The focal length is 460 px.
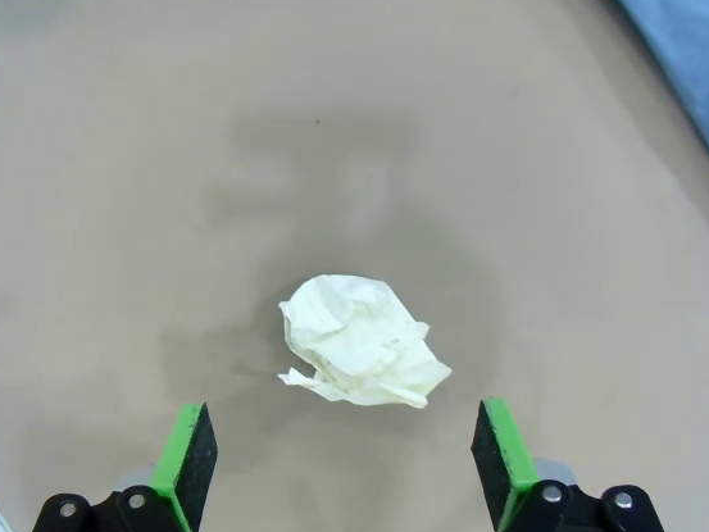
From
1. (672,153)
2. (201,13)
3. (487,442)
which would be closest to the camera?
(487,442)

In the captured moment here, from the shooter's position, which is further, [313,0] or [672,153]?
[672,153]

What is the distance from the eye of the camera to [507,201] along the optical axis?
0.674ft

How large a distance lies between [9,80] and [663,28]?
0.330 meters

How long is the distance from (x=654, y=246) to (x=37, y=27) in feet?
1.135

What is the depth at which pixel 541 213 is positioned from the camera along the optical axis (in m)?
0.207

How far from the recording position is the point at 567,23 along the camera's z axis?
20.0 centimetres

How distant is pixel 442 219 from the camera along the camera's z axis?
20.4 centimetres

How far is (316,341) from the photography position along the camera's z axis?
0.187 meters

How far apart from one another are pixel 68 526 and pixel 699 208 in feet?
1.009

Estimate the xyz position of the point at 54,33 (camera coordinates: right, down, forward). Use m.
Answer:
(-0.152, -0.119, 0.181)

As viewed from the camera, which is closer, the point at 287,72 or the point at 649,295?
the point at 287,72

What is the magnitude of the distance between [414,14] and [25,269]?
0.737 ft

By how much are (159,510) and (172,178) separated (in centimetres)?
14.7

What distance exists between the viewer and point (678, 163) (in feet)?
0.693

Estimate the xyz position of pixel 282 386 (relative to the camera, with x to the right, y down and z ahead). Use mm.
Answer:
(-33, 55, 206)

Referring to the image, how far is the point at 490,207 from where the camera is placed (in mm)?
205

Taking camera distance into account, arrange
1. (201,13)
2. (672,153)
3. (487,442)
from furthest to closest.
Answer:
(672,153), (201,13), (487,442)

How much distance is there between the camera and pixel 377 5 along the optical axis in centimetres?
19.3

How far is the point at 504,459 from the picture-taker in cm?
10.1

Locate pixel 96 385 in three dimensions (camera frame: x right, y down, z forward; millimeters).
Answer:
(-126, 58, 199)

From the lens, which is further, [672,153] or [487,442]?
[672,153]

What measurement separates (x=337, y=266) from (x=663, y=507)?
0.272 meters
